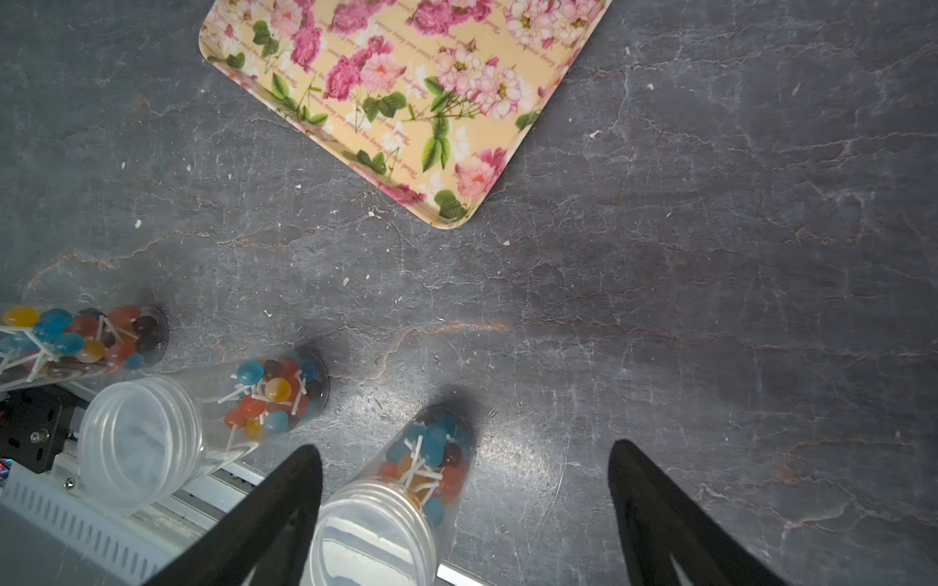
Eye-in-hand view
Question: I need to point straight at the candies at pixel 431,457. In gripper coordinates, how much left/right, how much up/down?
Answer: Move 1.8 cm to the left and 7.6 cm down.

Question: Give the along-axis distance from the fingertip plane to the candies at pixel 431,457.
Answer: Close to 6.2 cm.

